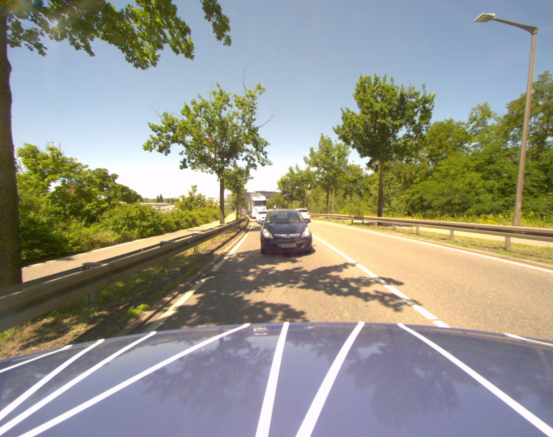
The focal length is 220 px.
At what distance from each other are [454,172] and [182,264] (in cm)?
2379

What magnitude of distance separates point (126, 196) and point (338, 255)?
17.4 metres

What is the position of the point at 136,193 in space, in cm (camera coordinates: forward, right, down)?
(1992, -1211, -224)

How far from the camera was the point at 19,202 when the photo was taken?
6.75 m

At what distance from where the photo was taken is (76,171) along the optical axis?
1000cm

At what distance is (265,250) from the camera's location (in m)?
6.78

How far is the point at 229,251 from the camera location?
843cm

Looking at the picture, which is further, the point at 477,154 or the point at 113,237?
the point at 477,154

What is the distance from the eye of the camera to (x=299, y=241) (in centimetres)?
716

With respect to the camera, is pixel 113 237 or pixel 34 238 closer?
pixel 34 238

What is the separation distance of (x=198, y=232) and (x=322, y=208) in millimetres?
37860

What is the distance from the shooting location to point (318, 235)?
499 inches

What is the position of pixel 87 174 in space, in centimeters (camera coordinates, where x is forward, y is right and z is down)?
(1025, -836, -195)

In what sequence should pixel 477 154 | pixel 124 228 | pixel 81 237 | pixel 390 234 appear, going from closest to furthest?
pixel 81 237
pixel 124 228
pixel 390 234
pixel 477 154

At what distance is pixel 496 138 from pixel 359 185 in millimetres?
29733

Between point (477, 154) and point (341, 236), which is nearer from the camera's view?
point (341, 236)

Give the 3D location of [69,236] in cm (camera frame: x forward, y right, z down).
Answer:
(750, -660, 55)

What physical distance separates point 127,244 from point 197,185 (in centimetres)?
2305

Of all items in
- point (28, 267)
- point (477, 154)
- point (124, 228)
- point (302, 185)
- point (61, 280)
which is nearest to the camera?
point (61, 280)

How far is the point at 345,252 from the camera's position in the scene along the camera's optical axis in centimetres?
784

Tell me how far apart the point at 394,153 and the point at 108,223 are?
15458 mm

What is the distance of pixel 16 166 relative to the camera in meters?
8.94

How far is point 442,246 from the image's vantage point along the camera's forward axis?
7.72 m
